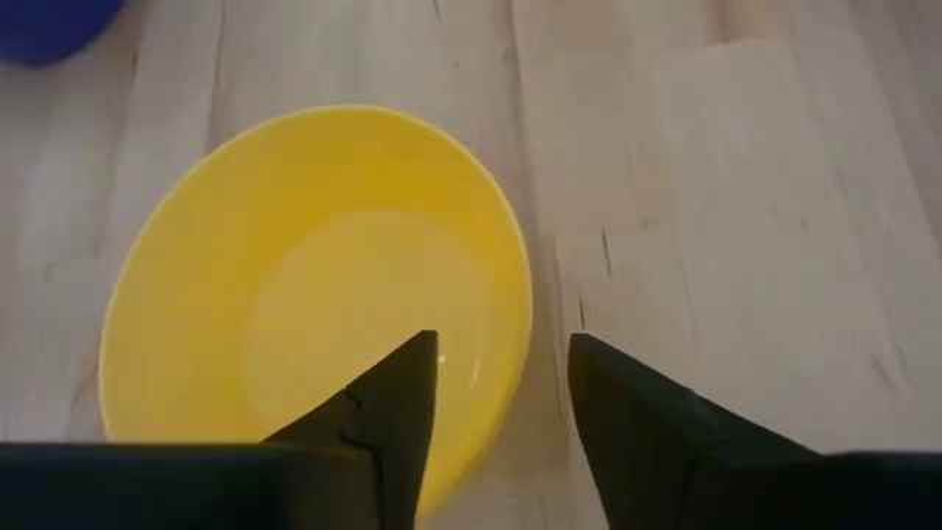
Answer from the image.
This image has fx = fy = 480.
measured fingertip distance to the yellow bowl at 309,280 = 90 mm
